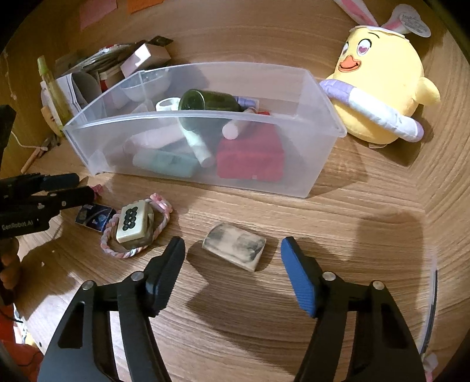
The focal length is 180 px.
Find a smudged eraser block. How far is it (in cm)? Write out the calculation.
Pixel: (235, 245)
Edge pixels: (209, 232), (261, 256)
Apparent span = √((261 - 209)² + (256 - 232)²) = 57 px
True span ≈ 3.9 cm
Depth = focal length × true span / apparent span = 180 × 3.9 / 57 = 12.3 cm
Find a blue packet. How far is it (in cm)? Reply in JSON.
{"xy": [95, 217], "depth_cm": 13.9}
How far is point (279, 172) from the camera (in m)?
0.131
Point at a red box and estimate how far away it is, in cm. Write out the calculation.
Pixel: (250, 156)
Edge pixels: (217, 148), (284, 154)
Apparent span = √((284 - 217)² + (154 - 148)²) = 67 px
True span ≈ 4.6 cm
Depth = focal length × true span / apparent span = 180 × 4.6 / 67 = 12.4 cm
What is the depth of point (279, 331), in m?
0.089
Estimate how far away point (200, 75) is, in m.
0.212
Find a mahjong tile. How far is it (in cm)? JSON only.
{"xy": [133, 225], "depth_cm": 11.8}
